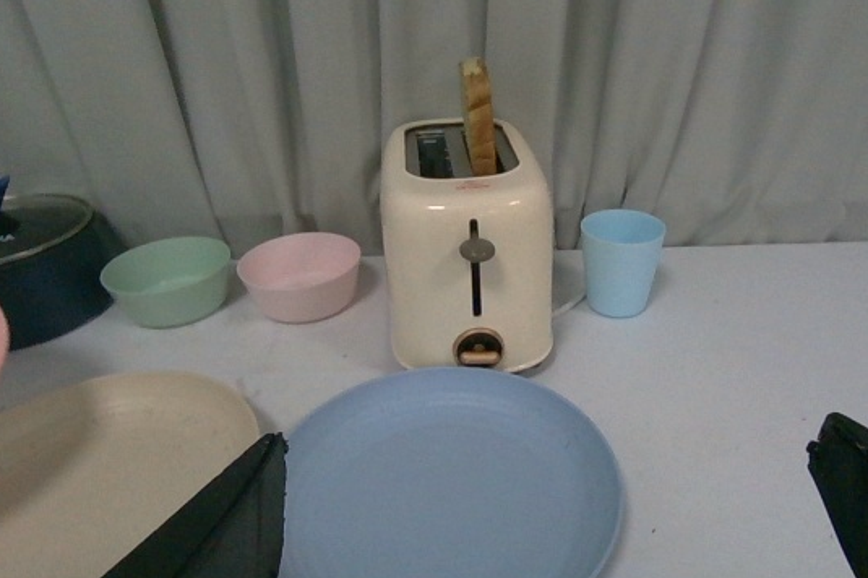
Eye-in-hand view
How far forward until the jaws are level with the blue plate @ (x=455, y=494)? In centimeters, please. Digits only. 22.5
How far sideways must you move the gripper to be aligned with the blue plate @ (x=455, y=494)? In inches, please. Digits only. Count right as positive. -0.8
